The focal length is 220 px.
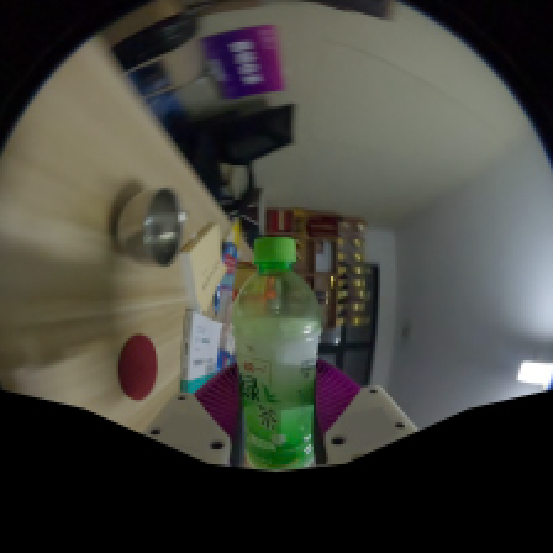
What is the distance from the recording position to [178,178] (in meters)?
0.316

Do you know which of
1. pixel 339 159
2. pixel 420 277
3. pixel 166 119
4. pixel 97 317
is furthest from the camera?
pixel 420 277

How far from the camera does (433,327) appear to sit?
2.247 m

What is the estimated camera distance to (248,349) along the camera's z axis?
4.07 inches

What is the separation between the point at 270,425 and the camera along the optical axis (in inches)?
4.02

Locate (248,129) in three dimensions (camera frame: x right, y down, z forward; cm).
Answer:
(-18.0, -88.0, 107.7)

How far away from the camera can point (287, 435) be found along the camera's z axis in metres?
0.103

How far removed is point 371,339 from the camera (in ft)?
10.996

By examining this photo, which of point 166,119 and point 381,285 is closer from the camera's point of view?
point 166,119

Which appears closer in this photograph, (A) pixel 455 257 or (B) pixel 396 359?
(A) pixel 455 257

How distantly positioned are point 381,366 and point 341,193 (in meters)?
2.975

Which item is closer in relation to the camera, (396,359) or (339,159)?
(339,159)

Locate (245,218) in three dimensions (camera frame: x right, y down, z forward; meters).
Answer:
(-0.388, -0.683, 2.516)

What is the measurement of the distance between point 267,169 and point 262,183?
1.126 feet

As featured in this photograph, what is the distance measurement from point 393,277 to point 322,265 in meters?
1.375

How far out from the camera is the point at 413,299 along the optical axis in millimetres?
2825

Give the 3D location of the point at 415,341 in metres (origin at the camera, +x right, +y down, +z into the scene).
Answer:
(2.068, 0.998, 2.628)

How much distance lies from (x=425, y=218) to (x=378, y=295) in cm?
153.3

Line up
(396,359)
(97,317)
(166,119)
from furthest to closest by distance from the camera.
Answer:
(396,359) → (166,119) → (97,317)

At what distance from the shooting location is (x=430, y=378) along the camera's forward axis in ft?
6.749

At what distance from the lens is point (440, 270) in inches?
85.95

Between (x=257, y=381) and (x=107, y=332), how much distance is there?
0.184m

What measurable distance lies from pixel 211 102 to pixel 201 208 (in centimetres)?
134.8
